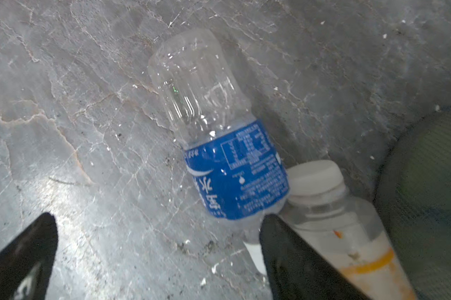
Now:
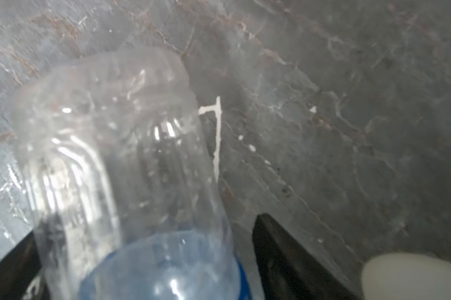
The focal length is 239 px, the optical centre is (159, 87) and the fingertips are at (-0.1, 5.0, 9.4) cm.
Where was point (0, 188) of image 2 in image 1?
[106, 123]
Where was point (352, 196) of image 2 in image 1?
[298, 135]
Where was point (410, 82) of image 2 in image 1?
[326, 77]
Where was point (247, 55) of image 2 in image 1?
[241, 60]
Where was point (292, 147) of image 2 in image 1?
[265, 107]
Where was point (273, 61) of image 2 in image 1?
[254, 63]
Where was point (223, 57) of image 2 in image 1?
[228, 60]
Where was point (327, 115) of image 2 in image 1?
[283, 92]
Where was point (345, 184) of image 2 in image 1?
[294, 128]
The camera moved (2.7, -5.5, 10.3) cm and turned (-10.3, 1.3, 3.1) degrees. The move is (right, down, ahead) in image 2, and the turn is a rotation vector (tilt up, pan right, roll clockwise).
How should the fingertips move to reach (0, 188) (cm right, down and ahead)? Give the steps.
Same point in image 1: (106, 123)
Lens distortion: small
With the camera's turn undone = (106, 123) rotated by (10.3, -1.3, -3.1) degrees = (102, 83)
Disparity in y = 83 - 188 = -105 px
Pixels from centre = 83 - 87 = -4 px
Depth = (focal length * move down - pixels from centre * move ahead) / disparity = (239 * (-5.5) - (-4) * 10.3) / (-105) = (-1314.5 - (-41.2)) / (-105) = -1273.3 / (-105) = 12.1 cm
Right of the camera ~ -8.0 cm
Down from the camera ~ 4.8 cm
Offset = (right, down, depth) - fingertips = (-8.0, 4.8, 12.1) - (-0.1, 5.0, 9.4) = (-7.9, -0.2, 2.7) cm
Between the fingers? no
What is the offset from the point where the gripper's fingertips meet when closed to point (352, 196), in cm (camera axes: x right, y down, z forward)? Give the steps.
Same point in image 1: (298, 135)
Lens distortion: small
With the camera's turn undone = (298, 135) rotated by (10.3, -1.3, -3.1) degrees = (290, 84)
Disparity in y = 84 - 196 = -112 px
Pixels from centre = 84 - 87 = -3 px
Depth = (focal length * move down - pixels from centre * move ahead) / disparity = (239 * (-5.5) - (-3) * 10.3) / (-112) = (-1314.5 - (-30.9)) / (-112) = -1283.6 / (-112) = 11.5 cm
Right of the camera ~ 9.4 cm
Down from the camera ~ 4.9 cm
Offset = (right, down, depth) - fingertips = (9.4, 4.9, 11.5) - (-0.1, 5.0, 9.4) = (9.5, -0.1, 2.1) cm
Between the fingers? no
